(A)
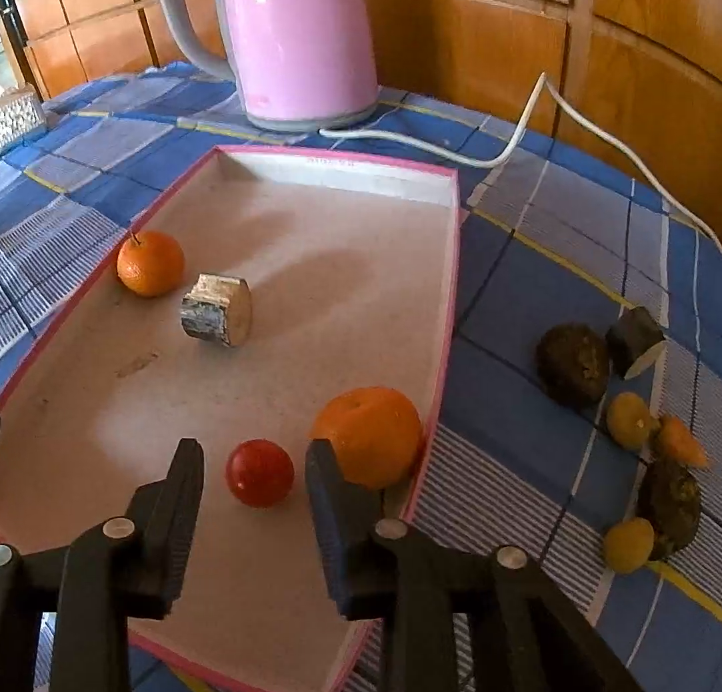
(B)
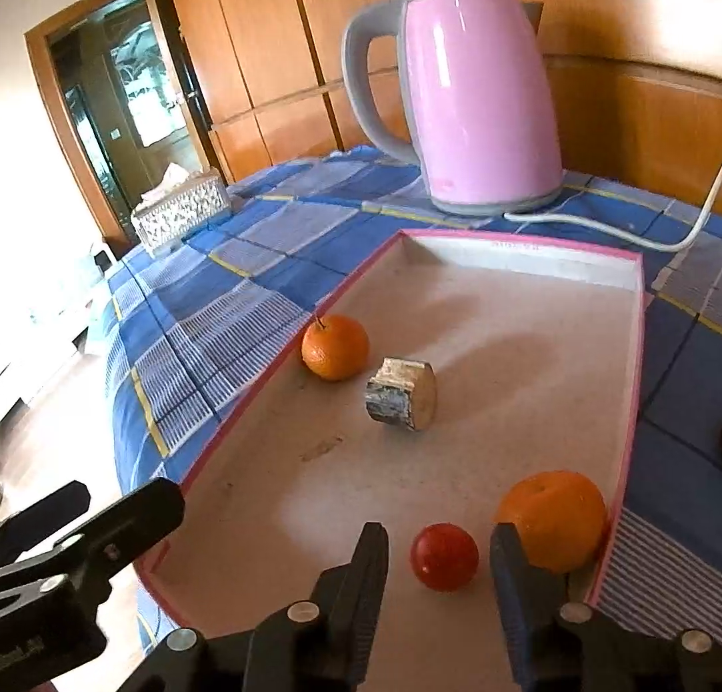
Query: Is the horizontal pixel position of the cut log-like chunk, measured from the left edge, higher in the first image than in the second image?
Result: No
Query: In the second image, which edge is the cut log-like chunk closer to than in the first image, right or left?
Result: Right
